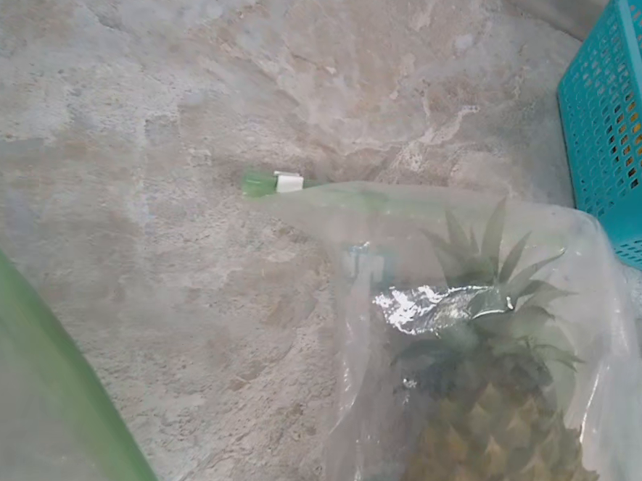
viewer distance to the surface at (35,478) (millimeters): 208
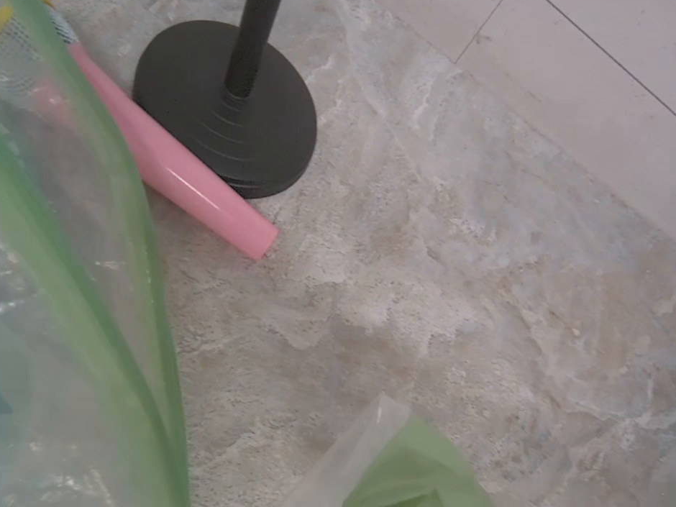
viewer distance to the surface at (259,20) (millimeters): 263
